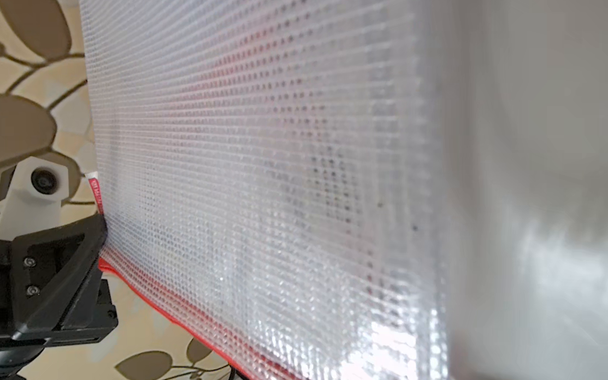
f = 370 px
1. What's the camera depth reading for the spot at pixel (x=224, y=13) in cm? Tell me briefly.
It's roughly 11.1cm from the lens.
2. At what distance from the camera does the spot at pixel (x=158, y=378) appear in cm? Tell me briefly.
Roughly 71.6cm.
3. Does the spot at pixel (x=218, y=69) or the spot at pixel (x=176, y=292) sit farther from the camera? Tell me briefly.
My answer is the spot at pixel (x=176, y=292).
